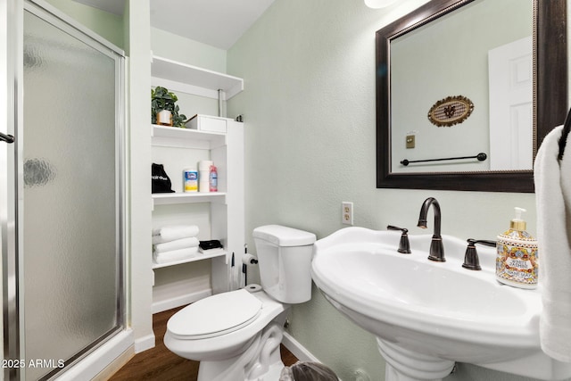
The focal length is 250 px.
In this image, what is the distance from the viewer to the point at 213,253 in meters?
1.97

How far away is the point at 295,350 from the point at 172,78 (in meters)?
2.19

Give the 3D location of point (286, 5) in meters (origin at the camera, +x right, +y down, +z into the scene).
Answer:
(0.01, -1.19, 1.61)

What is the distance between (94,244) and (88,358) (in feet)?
1.90

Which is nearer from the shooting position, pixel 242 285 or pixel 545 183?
pixel 545 183

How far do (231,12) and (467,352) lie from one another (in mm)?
2231

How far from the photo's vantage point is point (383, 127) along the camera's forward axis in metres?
1.06

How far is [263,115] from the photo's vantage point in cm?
184

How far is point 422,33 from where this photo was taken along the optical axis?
95 cm

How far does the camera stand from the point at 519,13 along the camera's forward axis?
733 mm

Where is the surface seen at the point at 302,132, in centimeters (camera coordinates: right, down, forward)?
(10, -35, 150)

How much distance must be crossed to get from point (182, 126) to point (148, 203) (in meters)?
0.69

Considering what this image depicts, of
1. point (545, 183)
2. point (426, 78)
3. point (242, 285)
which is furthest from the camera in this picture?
point (242, 285)

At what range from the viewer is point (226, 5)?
1762 mm

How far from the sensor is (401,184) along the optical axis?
1.01m

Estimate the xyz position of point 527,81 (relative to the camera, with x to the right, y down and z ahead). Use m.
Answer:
(0.69, -0.31, 0.71)

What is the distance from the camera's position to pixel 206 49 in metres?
2.24

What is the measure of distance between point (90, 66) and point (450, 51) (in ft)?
5.71

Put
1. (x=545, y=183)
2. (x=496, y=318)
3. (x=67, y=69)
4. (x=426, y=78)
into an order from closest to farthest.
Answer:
1. (x=545, y=183)
2. (x=496, y=318)
3. (x=426, y=78)
4. (x=67, y=69)

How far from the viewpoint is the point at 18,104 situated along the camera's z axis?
39.5 inches

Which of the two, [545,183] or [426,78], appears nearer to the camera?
[545,183]

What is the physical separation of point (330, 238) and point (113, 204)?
4.34ft

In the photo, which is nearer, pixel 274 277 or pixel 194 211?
pixel 274 277
